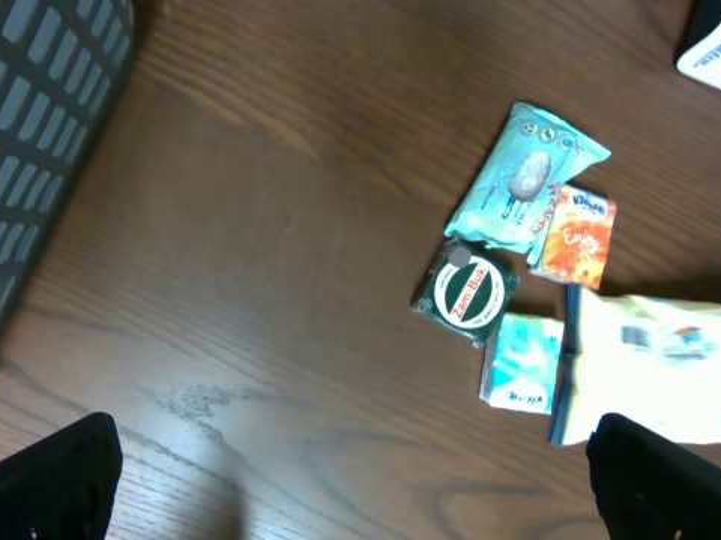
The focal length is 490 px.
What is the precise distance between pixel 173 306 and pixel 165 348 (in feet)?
0.107

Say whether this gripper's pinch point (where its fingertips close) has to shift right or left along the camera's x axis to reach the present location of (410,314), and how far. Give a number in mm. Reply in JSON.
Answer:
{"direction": "right", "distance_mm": 43}

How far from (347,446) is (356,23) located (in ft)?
1.119

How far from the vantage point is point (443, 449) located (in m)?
0.400

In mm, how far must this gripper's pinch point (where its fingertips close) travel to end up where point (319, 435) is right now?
309

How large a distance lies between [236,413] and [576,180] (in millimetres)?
340

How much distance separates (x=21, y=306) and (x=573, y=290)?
42.6cm

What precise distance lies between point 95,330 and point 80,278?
41 millimetres

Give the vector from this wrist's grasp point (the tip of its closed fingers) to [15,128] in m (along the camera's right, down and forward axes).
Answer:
(-0.168, -0.104, 0.141)

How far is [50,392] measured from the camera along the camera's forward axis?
358 mm

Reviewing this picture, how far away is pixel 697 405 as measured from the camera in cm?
38.0

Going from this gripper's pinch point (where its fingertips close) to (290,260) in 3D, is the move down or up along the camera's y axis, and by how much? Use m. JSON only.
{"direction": "up", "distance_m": 0.041}

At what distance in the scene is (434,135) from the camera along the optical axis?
15.80 inches

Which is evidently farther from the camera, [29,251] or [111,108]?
[111,108]

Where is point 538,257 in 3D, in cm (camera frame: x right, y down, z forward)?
(13.9, -1.0, 38.4)

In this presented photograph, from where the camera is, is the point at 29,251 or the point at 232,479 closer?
the point at 29,251

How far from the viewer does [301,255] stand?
385mm

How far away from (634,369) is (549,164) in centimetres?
17.5

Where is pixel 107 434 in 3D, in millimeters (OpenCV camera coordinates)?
(-49, 32, 94)

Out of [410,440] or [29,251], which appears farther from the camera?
[410,440]

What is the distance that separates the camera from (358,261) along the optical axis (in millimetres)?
391

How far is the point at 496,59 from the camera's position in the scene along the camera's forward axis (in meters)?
0.410

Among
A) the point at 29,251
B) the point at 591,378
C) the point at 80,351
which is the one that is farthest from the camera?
the point at 591,378

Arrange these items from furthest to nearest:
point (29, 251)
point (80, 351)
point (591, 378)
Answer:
point (591, 378) → point (80, 351) → point (29, 251)

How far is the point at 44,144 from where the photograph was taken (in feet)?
0.889

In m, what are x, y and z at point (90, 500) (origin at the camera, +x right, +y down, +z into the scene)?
(-0.050, 0.042, 0.088)

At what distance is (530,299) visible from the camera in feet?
1.350
